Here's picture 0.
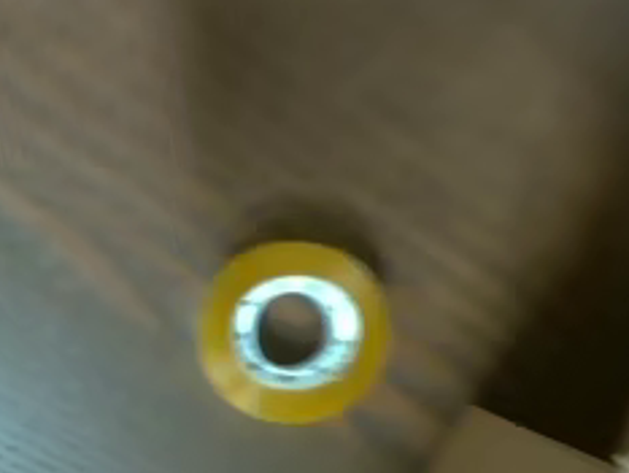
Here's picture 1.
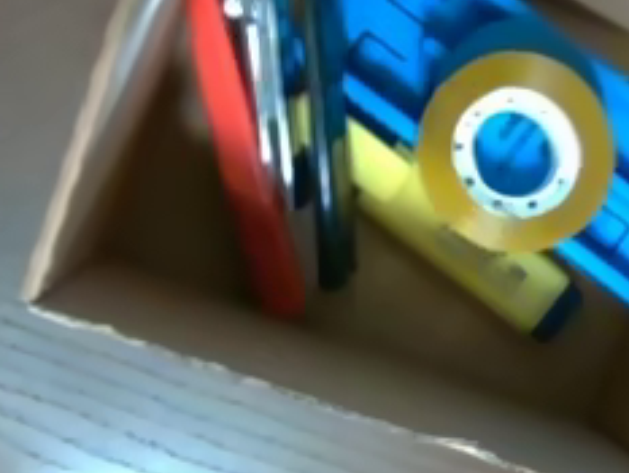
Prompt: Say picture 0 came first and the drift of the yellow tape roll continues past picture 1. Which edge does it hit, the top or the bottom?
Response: the top

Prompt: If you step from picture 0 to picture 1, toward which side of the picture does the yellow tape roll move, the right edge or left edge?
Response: right edge

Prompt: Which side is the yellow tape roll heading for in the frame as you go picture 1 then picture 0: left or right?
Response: left

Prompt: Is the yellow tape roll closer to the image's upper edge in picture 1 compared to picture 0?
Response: yes

